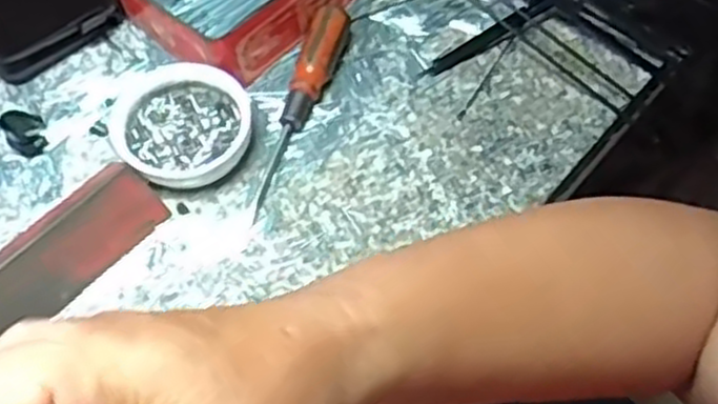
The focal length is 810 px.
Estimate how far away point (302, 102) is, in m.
0.451
